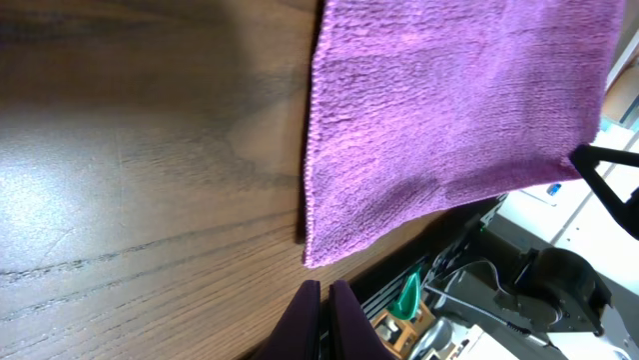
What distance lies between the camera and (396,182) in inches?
8.75

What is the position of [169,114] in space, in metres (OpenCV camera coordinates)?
(-0.046, -0.020, 0.096)

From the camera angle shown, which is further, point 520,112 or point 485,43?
point 520,112

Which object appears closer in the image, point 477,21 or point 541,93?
point 477,21

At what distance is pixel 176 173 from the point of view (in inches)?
4.27

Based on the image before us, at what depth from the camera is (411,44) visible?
6.23 inches

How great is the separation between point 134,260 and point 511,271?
0.397 meters

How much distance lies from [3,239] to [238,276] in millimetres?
96

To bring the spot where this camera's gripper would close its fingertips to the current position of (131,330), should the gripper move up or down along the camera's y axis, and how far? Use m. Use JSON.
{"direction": "down", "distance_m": 0.028}

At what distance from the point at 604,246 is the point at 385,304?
309.2cm

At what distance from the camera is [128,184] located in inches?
3.89

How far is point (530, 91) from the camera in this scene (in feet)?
0.839

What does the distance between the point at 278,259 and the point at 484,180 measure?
0.650ft

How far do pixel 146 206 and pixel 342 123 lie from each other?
0.290 feet

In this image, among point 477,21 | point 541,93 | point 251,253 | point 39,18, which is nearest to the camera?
point 39,18

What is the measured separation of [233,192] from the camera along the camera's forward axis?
5.18 inches

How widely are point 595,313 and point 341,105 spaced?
0.371m

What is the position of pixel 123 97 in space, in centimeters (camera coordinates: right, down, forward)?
(-5.3, -2.2, 8.5)

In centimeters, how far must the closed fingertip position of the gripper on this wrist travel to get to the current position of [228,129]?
6.3

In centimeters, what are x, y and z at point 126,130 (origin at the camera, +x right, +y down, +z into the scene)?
(-5.5, -1.4, 9.0)

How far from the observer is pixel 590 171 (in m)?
0.263

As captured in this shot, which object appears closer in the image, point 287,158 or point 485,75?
point 287,158

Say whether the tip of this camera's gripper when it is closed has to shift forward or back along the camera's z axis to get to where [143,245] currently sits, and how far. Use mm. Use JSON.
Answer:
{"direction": "forward", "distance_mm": 19}

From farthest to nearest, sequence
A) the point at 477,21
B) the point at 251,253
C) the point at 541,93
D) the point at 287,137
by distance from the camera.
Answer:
the point at 541,93, the point at 477,21, the point at 251,253, the point at 287,137

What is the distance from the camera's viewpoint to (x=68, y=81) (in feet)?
0.247

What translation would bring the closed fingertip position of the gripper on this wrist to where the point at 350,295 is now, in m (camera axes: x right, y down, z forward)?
(0.008, -0.005, -0.015)

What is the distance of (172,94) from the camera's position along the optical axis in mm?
94
